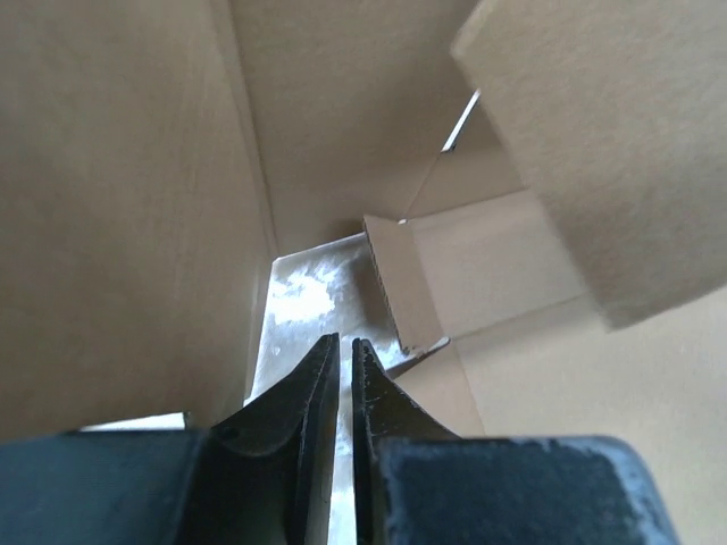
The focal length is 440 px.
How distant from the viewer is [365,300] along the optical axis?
0.199 m

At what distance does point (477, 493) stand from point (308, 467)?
0.052 m

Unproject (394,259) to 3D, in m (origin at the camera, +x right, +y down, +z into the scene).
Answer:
(0.010, -0.007, 0.193)

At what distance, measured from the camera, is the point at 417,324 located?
18.9 centimetres

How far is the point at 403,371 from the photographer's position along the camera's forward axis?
19.7 centimetres

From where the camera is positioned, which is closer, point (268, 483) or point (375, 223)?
point (268, 483)

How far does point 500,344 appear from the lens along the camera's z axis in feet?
0.665

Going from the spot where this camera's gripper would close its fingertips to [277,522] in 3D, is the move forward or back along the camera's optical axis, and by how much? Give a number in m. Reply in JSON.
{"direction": "back", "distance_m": 0.092}

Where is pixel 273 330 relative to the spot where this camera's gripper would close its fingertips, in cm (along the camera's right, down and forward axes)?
(-3.4, -0.1, 4.4)

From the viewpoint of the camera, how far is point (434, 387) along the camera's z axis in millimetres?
197

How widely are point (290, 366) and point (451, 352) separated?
7.1cm

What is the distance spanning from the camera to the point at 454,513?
0.097 ft

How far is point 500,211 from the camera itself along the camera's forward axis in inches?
8.64

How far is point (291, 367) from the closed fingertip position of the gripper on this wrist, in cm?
5.3

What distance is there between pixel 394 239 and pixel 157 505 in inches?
6.81

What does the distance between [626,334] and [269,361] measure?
178 millimetres

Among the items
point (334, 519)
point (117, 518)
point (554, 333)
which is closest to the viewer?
point (117, 518)

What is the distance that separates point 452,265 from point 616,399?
0.106 meters

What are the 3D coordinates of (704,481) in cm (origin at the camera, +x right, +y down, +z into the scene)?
(16.3, 10.1, 21.4)

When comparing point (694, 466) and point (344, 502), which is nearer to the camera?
point (344, 502)

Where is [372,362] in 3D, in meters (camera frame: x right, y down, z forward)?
(0.000, 0.023, 0.119)

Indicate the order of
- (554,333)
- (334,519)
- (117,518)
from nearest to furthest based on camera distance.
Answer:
(117,518) → (334,519) → (554,333)

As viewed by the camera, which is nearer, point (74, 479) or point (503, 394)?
point (74, 479)

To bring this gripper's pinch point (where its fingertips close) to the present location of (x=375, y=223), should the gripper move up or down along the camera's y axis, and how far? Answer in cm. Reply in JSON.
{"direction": "up", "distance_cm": 4.8}

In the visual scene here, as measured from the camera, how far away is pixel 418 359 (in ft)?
0.645

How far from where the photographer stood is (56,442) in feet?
0.108

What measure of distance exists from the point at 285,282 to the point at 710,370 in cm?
22.2
